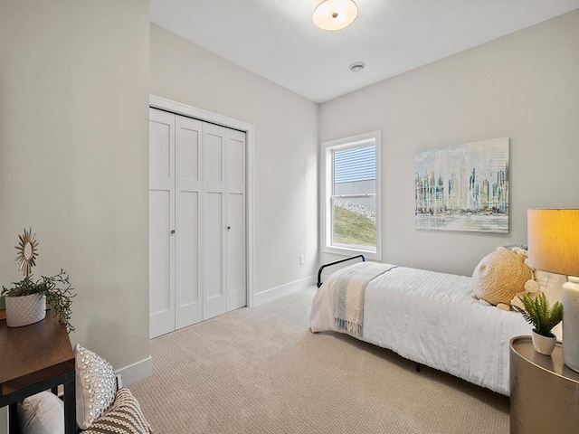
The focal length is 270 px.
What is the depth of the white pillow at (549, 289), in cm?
173.8
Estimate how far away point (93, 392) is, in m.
1.178
